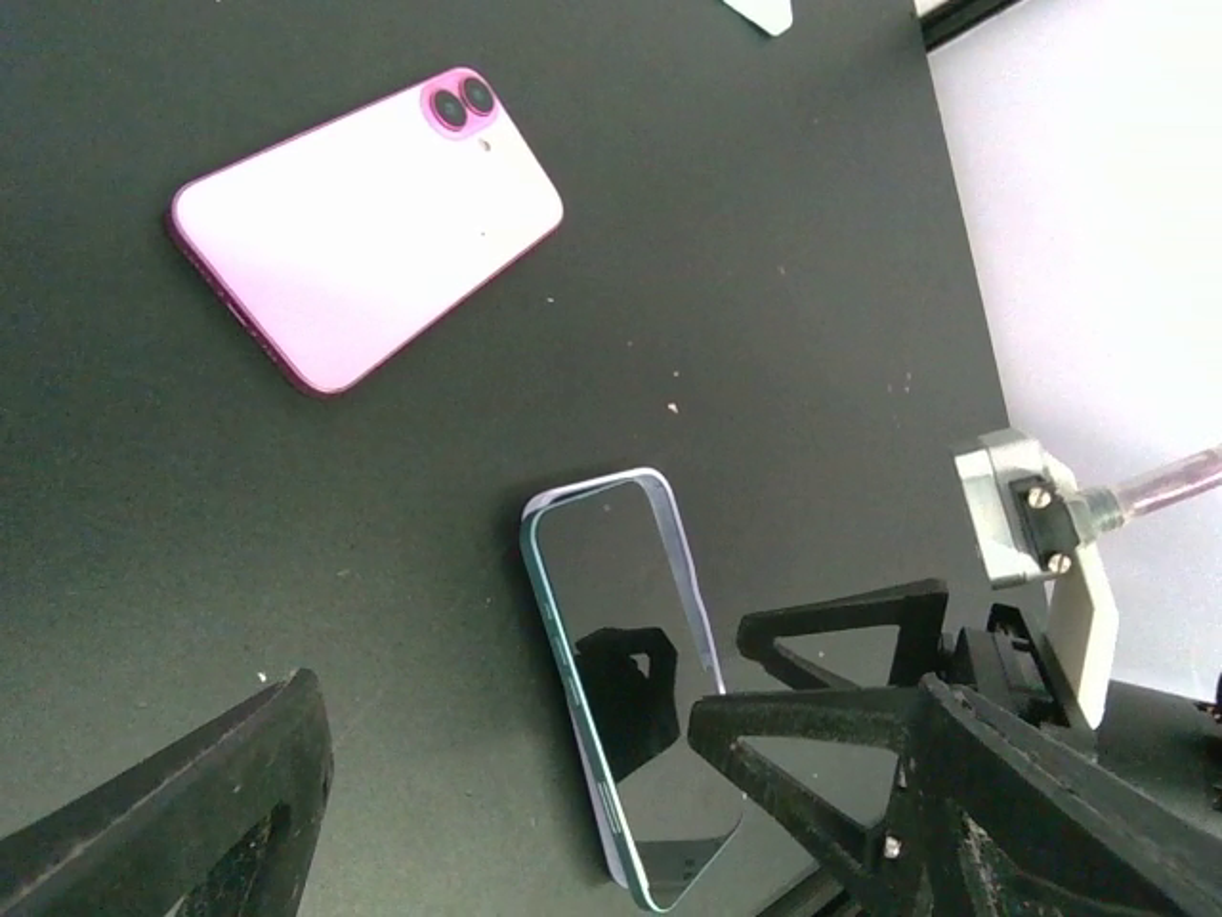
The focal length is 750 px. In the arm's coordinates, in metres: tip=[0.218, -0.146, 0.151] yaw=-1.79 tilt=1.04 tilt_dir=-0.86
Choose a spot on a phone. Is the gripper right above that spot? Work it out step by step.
Phone: pixel (354, 230)
Where the gripper would land: (220, 712)
Offset right in the picture ≈ 0.013 m
Offset up in the picture ≈ 0.146 m
Picture right, in the arm's axes = (cos(yaw), sin(yaw)) = (cos(-1.79), sin(-1.79)) = (-0.217, -0.976)
Picture up, in the arm's axes = (-sin(yaw), cos(yaw)) = (0.976, -0.217)
Move = offset right · picture right + offset up · picture up = 0.013 · (-0.217, -0.976) + 0.146 · (0.976, -0.217) = (0.140, -0.044) m
Target = tip + move = (0.218, -0.146) + (0.140, -0.044) = (0.358, -0.190) m
Distance to move = √(0.140² + (-0.044)²) = 0.147 m
Lined up (within 0.02 m)? 0.147 ≥ 0.02, so no
